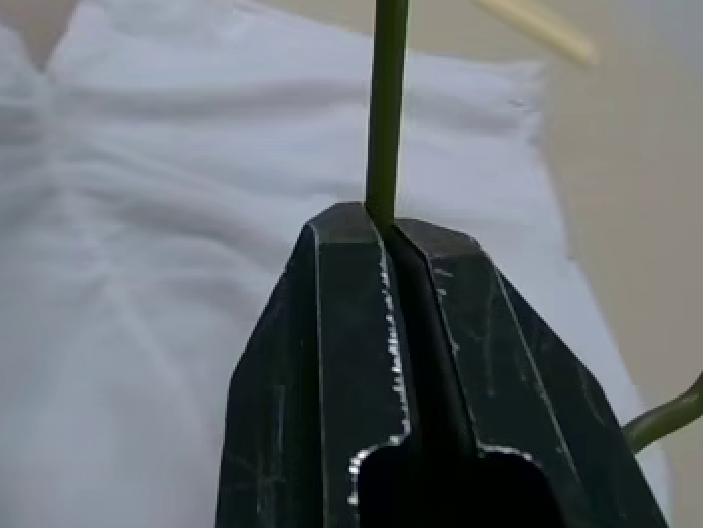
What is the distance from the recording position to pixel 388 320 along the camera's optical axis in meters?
0.070

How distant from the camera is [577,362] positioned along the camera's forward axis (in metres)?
0.070

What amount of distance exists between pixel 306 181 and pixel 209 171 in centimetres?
4.3

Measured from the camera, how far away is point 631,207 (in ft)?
1.536

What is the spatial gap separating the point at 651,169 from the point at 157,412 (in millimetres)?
386

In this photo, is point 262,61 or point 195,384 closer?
point 195,384

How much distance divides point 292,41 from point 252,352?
13.14 inches

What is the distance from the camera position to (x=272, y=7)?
40.4 cm

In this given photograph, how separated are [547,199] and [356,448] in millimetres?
378

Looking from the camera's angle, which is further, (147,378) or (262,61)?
(262,61)

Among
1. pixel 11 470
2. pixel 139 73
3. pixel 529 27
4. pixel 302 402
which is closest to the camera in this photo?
pixel 302 402

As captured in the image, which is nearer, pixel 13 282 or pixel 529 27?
pixel 13 282

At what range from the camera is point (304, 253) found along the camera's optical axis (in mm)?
77

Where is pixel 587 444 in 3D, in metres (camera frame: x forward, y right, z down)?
(0.063, 0.018, 0.014)

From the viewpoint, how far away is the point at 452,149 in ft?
1.344

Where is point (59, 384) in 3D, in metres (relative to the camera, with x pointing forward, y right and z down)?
(0.224, -0.082, 0.033)

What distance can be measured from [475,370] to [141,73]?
0.905 ft

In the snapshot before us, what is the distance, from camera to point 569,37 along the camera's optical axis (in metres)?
0.585

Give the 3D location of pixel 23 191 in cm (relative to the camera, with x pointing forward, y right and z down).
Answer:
(25.2, -10.6, -2.4)

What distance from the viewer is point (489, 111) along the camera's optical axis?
450mm

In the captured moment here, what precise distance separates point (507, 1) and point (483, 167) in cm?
21.8

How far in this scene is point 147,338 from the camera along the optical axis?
0.803 feet

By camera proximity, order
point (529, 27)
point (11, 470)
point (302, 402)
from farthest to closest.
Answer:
point (529, 27), point (11, 470), point (302, 402)
